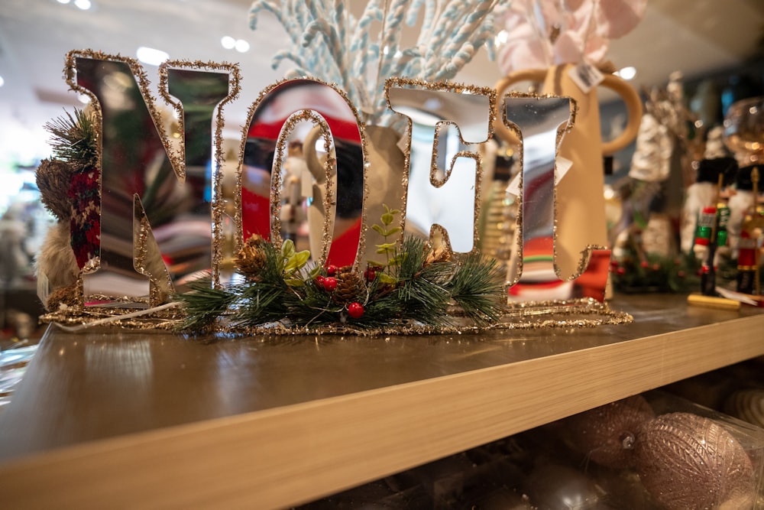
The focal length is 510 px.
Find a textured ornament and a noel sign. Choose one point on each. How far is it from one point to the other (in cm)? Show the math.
Textured ornament: pixel (610, 430), depth: about 41.5 cm
Noel sign: pixel (276, 173), depth: about 35.9 cm
Gap across the image: about 33.1 cm
Depth gap = 41.5 - 35.9 = 5.6 cm
Distance = sqrt(gap across the image^2 + depth gap^2) = sqrt(33.1^2 + 5.6^2) = 33.6 cm
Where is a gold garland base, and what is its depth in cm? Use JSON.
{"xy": [461, 326], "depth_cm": 35.7}
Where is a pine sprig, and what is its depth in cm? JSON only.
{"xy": [349, 292], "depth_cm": 33.5}
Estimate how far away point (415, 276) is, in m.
0.348
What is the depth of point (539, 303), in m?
0.412
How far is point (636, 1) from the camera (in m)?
0.490
